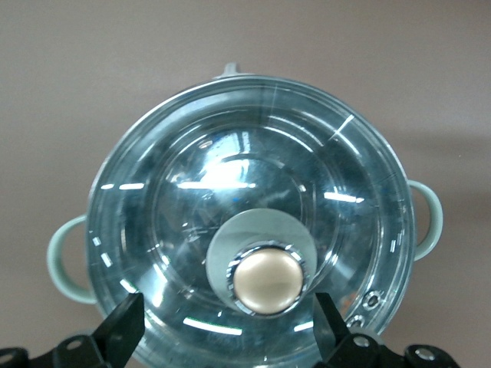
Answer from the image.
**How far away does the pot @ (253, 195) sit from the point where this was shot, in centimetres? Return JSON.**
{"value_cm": 20.4}

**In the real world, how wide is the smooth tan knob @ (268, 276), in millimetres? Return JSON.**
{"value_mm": 36}

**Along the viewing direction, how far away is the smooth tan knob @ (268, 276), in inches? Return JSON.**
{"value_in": 6.2}

